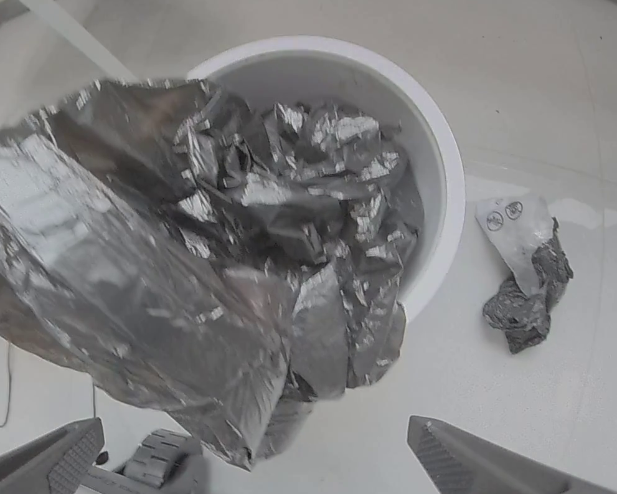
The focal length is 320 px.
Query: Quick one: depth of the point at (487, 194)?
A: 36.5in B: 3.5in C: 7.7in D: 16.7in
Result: D
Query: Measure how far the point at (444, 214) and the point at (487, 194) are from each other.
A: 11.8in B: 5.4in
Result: A
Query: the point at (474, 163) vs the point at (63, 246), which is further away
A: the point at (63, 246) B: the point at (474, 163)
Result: B
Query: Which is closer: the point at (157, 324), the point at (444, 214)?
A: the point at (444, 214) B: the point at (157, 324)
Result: B
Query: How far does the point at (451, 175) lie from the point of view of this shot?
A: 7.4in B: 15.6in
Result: A
